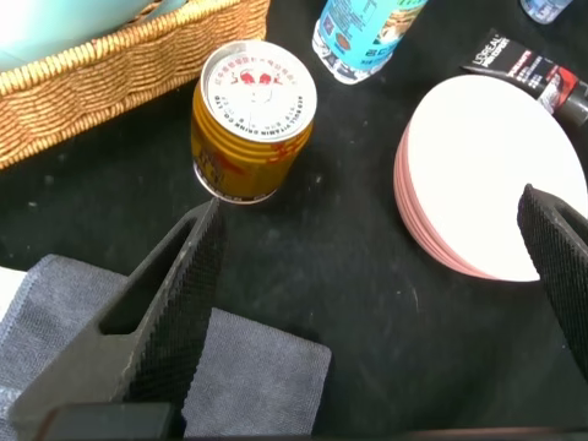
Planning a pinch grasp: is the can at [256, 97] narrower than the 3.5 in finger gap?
yes

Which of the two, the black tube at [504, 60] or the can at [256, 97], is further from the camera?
the black tube

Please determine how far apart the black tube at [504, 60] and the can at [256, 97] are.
0.283 m

